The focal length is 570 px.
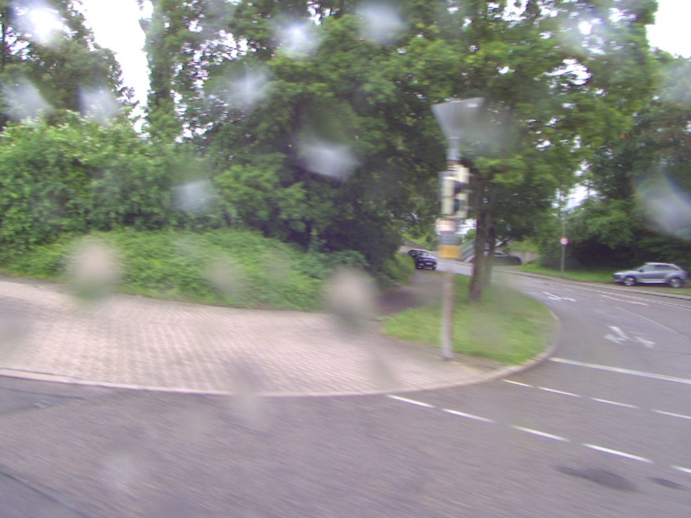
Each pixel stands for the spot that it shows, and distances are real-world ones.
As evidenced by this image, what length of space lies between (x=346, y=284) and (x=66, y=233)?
8.16 metres

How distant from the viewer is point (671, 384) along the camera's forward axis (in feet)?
33.7

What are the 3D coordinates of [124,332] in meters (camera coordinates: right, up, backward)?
(-3.26, -1.03, -8.08)

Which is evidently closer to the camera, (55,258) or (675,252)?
(55,258)

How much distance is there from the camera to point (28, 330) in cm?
736

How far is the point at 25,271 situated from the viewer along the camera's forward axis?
1271 centimetres

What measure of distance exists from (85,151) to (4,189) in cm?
217

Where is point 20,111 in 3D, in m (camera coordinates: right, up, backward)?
(-10.33, 4.53, -17.21)

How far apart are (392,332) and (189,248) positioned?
5138 mm

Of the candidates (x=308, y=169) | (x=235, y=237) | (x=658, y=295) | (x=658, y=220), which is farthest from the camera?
(x=658, y=220)

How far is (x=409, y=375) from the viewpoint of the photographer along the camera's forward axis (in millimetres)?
8016

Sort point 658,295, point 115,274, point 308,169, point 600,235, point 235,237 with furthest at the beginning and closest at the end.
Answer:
point 600,235
point 658,295
point 308,169
point 235,237
point 115,274

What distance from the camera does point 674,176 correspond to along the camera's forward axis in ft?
150

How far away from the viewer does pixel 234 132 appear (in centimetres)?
1722

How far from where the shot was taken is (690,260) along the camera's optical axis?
152 feet

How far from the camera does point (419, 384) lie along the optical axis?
7.67 m

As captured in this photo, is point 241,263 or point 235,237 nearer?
point 241,263

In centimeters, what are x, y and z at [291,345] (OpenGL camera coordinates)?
(-86, -131, -895)

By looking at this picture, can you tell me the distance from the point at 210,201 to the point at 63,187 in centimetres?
378

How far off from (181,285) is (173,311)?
5.38ft

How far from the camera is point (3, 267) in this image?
42.8 feet

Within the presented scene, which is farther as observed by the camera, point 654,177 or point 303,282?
point 654,177

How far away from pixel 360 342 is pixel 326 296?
615 centimetres
